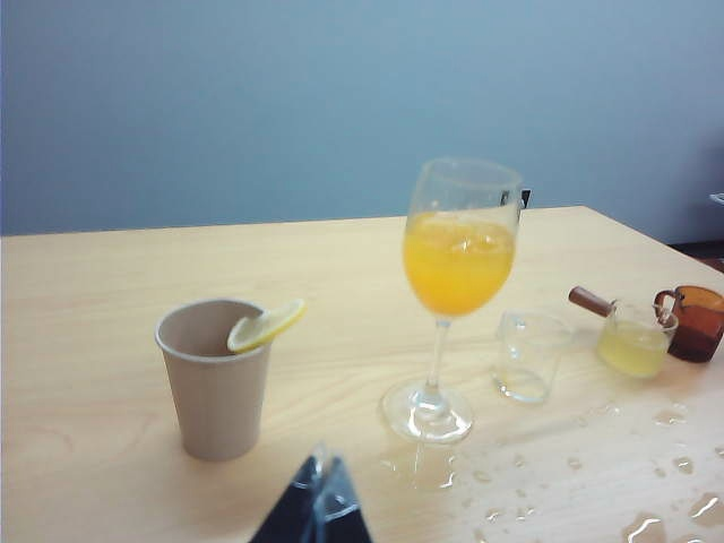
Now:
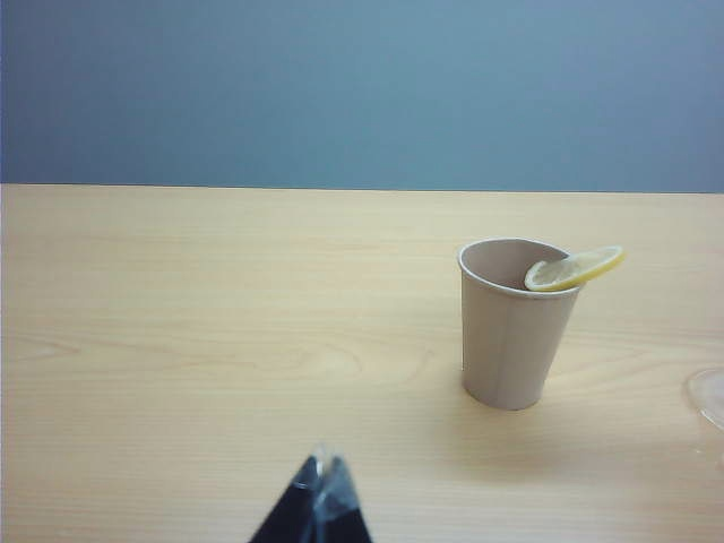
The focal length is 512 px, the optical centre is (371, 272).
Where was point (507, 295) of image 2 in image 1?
[200, 365]
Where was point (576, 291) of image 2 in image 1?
[264, 348]
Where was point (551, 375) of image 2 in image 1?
[270, 414]
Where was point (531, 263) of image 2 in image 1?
[236, 319]
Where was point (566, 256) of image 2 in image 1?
[261, 312]
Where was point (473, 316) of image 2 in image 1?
[176, 384]
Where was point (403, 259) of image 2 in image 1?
[133, 311]
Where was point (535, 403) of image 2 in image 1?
[252, 447]
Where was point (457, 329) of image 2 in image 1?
hidden
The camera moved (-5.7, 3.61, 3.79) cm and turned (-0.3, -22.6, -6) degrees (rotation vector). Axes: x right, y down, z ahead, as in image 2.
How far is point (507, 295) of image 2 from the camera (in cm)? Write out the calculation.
Same point in image 1: (200, 365)
Lens distortion: small
Without the rotation = (200, 365) rotated by (0.3, 22.6, 6) degrees = (400, 350)
Disparity in x = 400 − 507 = -107 px
Pixels from centre = 400 − 371 = 29 px
Depth = (focal length × move right − pixels from centre × move ahead) ÷ disparity = (512 × (-5.7) − 29 × 3.79) ÷ (-107) = (-2918.4 − 109.91) ÷ (-107) = -3028.31 ÷ (-107) = 28.3 cm
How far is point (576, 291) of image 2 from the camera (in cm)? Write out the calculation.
Same point in image 1: (264, 348)
Lens distortion: small
Without the rotation = (264, 348) rotated by (0.3, 22.6, 6) degrees = (461, 344)
Disparity in x = 461 − 576 = -115 px
Pixels from centre = 461 − 371 = 90 px
Depth = (focal length × move right − pixels from centre × move ahead) ÷ disparity = (512 × (-5.7) − 90 × 3.79) ÷ (-115) = (-2918.4 − 341.1) ÷ (-115) = -3259.5 ÷ (-115) = 28.3 cm
